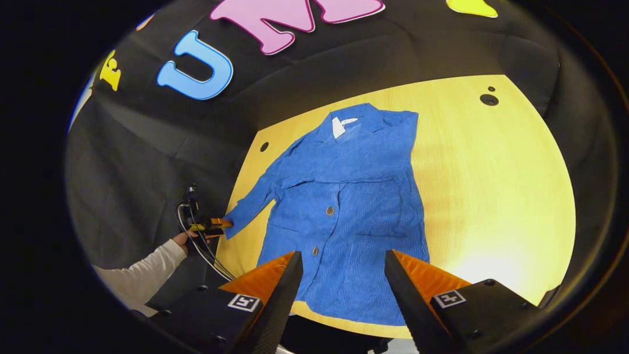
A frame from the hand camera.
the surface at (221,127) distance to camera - 825 millimetres
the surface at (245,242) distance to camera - 611 millimetres
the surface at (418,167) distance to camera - 362 millimetres
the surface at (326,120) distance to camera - 611 millimetres
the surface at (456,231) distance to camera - 256 millimetres
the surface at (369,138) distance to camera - 464 millimetres
